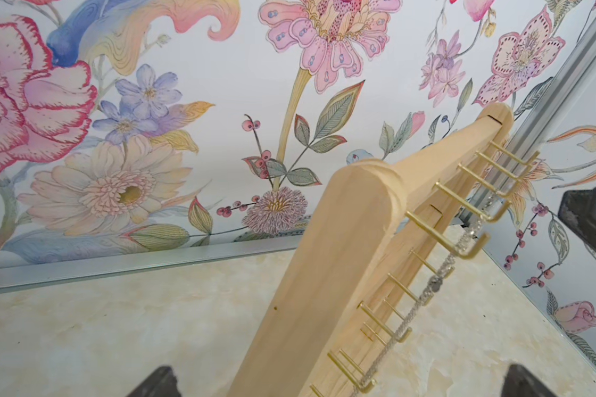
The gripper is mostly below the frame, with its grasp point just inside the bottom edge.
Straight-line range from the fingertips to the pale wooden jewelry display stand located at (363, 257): 0.036 m.
